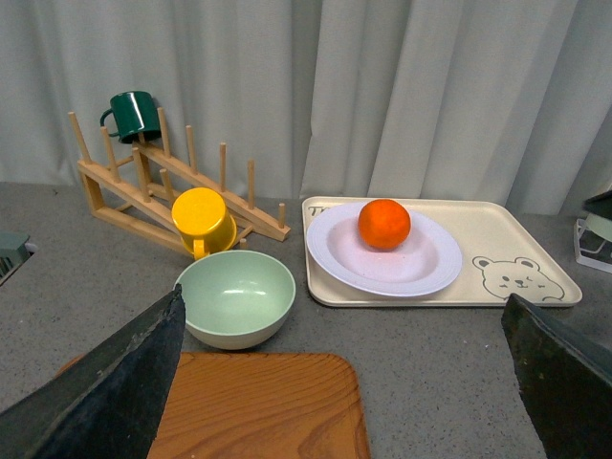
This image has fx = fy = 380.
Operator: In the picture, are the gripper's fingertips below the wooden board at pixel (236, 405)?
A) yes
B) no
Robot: B
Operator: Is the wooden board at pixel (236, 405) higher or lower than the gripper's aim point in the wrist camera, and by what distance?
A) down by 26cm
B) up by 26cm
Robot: A
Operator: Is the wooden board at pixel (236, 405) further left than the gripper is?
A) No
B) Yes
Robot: B
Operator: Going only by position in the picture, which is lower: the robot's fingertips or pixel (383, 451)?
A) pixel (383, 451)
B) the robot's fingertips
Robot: A
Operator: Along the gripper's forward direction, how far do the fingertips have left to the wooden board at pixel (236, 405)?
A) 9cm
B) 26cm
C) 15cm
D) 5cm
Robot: C
